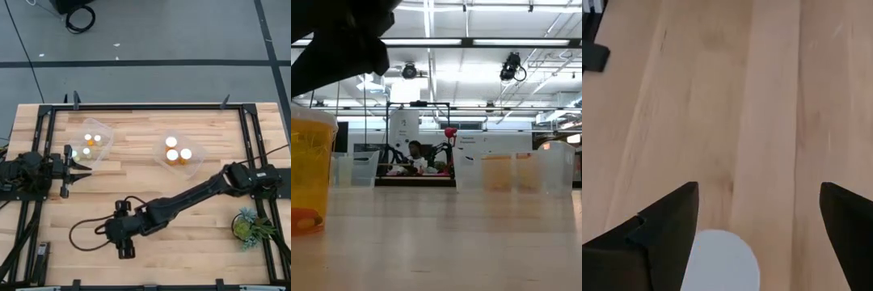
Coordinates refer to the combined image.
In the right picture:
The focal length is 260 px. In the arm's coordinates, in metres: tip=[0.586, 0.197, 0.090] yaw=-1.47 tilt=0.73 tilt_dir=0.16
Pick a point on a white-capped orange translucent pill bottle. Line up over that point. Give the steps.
White-capped orange translucent pill bottle: at (719, 260)
Spot straight below the gripper: (758, 217)
Gap right in the image ~ -0.021 m
Gap up in the image ~ -0.027 m
Image right, in the arm's axes = (cos(yaw), sin(yaw)) = (cos(-1.47), sin(-1.47)) = (0.101, -0.995)
Image up, in the arm's axes = (-sin(yaw), cos(yaw)) = (0.995, 0.101)
Move = gap right * image right + gap up * image up = -0.021 * (0.101, -0.995) + (-0.027) * (0.995, 0.101) = (-0.029, 0.018) m
Goal = tip + move = (0.586, 0.197) + (-0.029, 0.018) = (0.557, 0.215) m
Distance to move = sqrt((-0.029)**2 + 0.018**2) = 0.034 m
Already lined up (within 0.02 m)? 0.034 >= 0.02, so no
